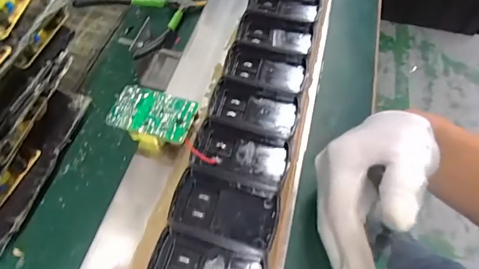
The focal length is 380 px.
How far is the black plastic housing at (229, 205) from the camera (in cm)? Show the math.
Edges: (173, 195), (273, 231)
Actual size: about 7.2 cm
Apparent size = sqrt((273 - 173)^2 + (231 - 195)^2) = 106 px
Distance = focal length * actual size / apparent size = 380 * 7.2 / 106 = 25.8 cm
